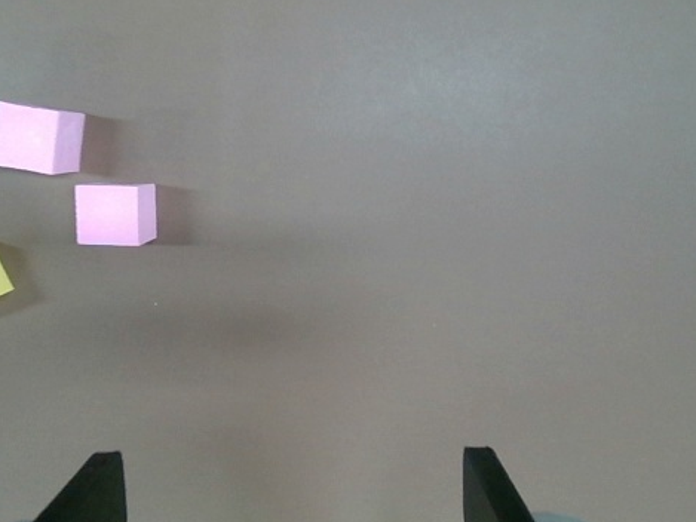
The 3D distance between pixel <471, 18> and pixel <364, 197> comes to 21.3 centimeters.
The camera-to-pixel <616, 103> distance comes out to 60.1 centimeters.
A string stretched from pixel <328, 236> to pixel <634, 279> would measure 34.0 centimeters.
